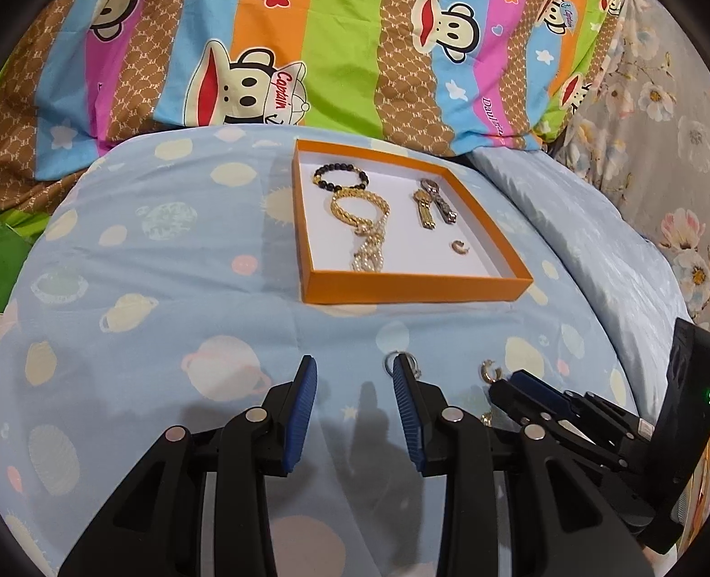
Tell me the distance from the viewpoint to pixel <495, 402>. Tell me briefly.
Close to 6.3 inches.

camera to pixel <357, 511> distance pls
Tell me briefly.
Looks like 4.3 inches.

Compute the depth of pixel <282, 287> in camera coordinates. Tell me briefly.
Pixel <282, 287> sits about 7.3 inches away.

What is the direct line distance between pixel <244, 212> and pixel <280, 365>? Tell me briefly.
It's about 5.6 inches.

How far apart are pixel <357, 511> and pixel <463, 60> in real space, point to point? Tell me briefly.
Somewhere around 31.5 inches.

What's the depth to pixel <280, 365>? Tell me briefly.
Roughly 5.9 inches from the viewpoint.

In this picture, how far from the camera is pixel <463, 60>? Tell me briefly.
It's roughly 18.4 inches from the lens.

